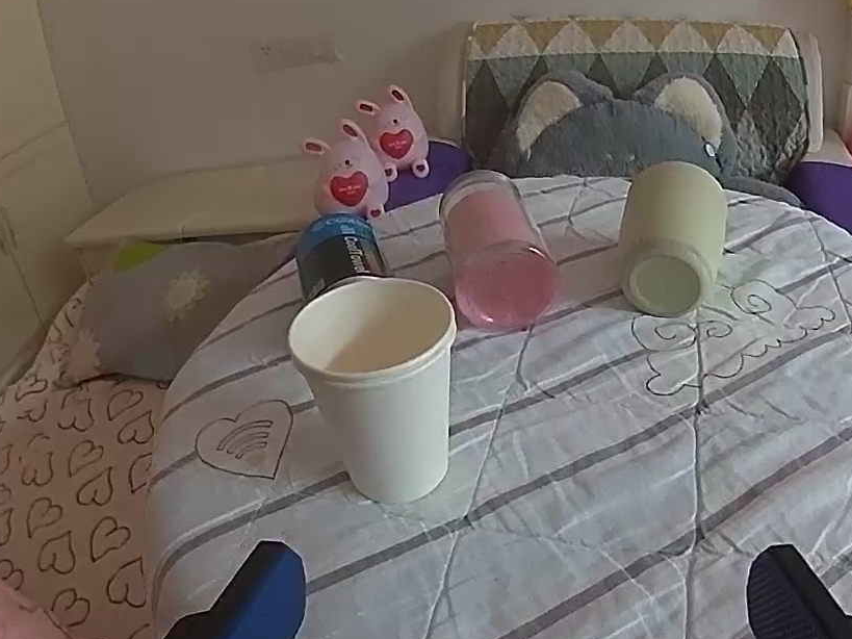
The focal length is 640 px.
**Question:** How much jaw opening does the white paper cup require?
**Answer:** About 62 mm

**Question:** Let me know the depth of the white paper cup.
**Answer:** About 263 mm

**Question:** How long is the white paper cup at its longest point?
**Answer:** About 108 mm

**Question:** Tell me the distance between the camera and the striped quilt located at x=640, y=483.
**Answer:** About 317 mm

